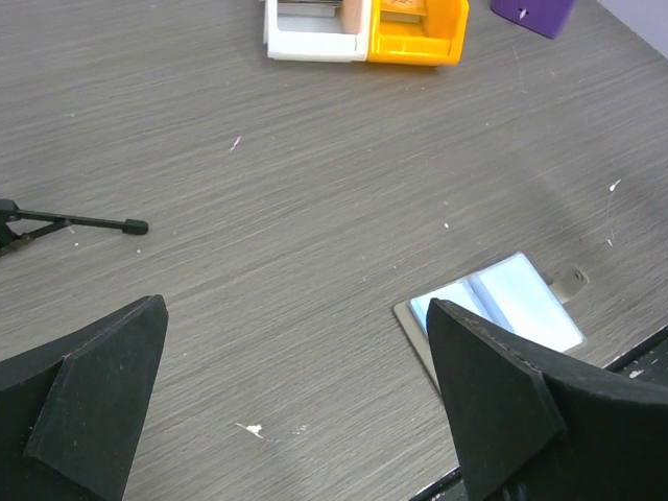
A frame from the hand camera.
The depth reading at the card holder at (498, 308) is 42.3 cm.
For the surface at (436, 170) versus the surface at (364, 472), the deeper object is the surface at (436, 170).
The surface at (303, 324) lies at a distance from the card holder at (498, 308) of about 18.0 cm.
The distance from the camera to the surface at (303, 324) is 39.5 cm.
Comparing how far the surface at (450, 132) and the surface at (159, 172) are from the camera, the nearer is the surface at (159, 172).
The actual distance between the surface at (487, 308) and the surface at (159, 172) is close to 34.5 cm.
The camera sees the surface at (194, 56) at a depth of 53.6 cm.
